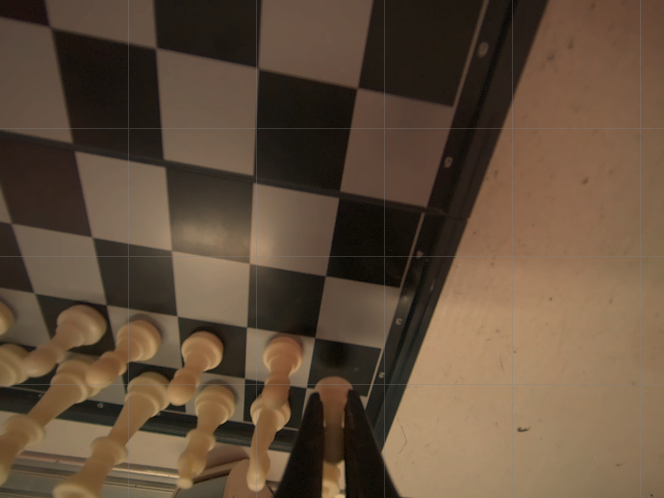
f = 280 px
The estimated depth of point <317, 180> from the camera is 9 centimetres.
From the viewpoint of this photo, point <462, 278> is 12 centimetres away.
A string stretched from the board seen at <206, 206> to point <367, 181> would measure 5 centimetres.
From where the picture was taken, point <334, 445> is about 8 centimetres away.
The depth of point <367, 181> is 9 centimetres.
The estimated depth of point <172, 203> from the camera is 9 centimetres.
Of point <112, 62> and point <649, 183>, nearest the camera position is point <112, 62>.
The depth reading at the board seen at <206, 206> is 9 centimetres.
